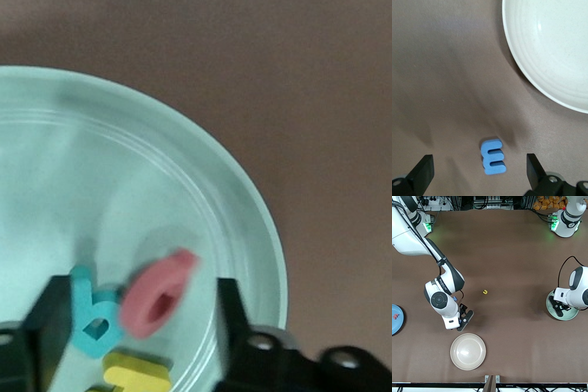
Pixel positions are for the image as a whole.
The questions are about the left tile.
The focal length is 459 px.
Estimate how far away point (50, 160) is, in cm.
16.8
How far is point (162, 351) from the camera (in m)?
0.201
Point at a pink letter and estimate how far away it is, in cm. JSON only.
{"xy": [160, 291], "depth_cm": 17.4}
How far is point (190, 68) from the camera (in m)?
0.177
